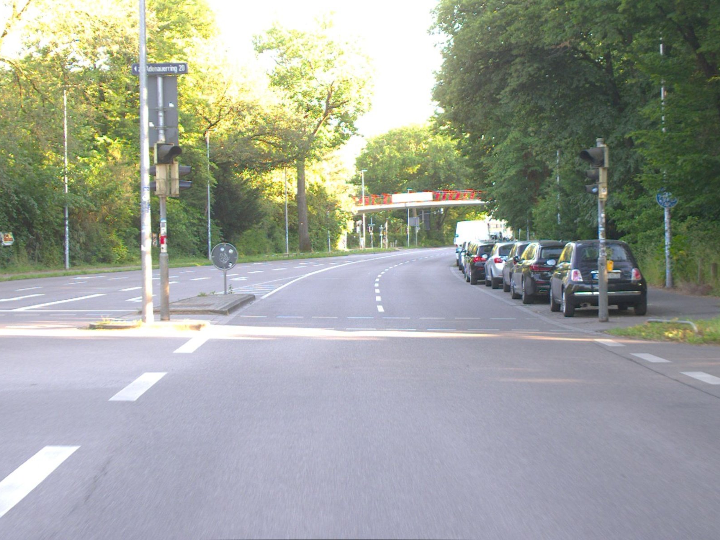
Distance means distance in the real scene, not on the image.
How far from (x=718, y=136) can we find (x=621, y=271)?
10.7 m

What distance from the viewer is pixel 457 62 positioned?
179 ft

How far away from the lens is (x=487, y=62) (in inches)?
2170

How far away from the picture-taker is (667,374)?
17281 millimetres

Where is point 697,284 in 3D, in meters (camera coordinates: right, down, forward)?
(8.39, 0.35, 38.54)

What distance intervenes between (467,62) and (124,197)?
1170 inches

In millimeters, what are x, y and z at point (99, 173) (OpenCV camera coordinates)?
(-12571, -4606, 74050)

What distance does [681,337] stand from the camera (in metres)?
22.9

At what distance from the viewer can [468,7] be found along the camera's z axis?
168 feet

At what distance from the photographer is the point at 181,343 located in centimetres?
2159

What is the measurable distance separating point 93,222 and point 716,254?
42.7 m

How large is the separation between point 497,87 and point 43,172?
22233mm

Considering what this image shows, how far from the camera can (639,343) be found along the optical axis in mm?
22209

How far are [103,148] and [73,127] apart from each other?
36.1 feet

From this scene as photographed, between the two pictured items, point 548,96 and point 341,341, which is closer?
point 341,341

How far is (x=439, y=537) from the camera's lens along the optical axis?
8122 mm

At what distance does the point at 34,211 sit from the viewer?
66.4 m

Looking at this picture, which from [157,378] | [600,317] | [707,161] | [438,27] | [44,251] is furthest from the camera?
[44,251]

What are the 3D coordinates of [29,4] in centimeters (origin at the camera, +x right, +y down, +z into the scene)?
(-1455, -1162, 6763)

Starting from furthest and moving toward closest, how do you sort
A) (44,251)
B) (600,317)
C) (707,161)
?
(44,251) > (707,161) > (600,317)

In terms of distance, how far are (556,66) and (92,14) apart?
2063cm

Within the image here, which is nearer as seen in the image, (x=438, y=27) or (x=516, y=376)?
(x=516, y=376)
